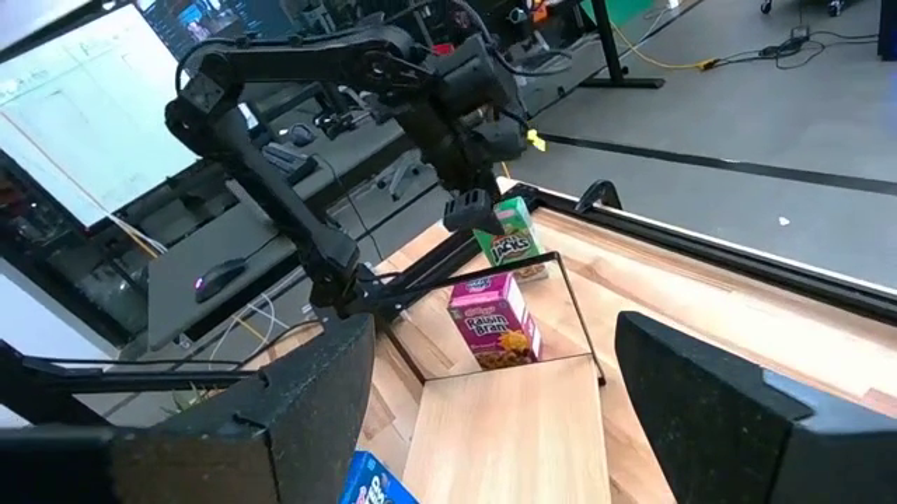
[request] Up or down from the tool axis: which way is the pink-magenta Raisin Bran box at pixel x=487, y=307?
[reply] down
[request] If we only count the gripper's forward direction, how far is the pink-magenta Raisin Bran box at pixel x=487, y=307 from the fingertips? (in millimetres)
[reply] 347
